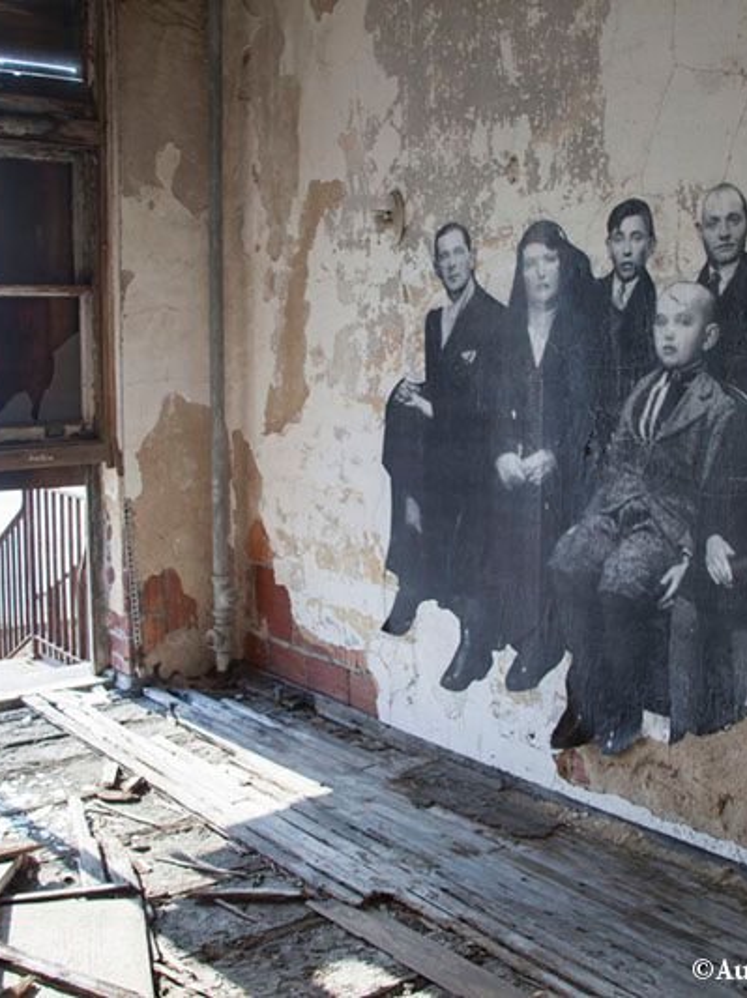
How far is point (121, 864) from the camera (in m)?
3.707
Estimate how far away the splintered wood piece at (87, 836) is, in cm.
374.2
